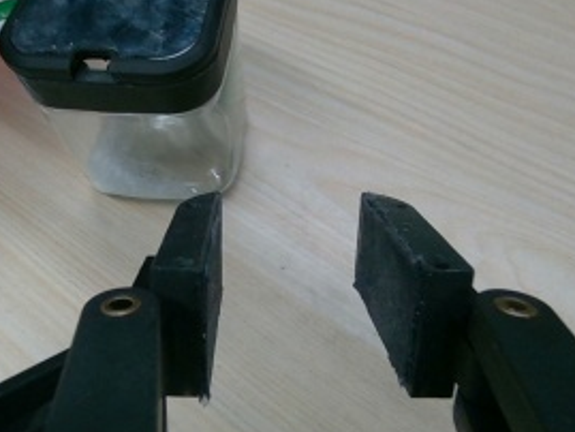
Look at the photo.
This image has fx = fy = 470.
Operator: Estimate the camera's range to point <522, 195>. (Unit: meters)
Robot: 0.222 m
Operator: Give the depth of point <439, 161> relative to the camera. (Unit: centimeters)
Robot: 23.0 cm
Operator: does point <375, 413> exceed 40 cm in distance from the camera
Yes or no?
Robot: no
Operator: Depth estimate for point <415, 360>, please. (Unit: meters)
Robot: 0.077 m
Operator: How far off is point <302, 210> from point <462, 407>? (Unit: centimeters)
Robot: 14.8 cm
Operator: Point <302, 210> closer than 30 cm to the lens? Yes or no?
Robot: yes
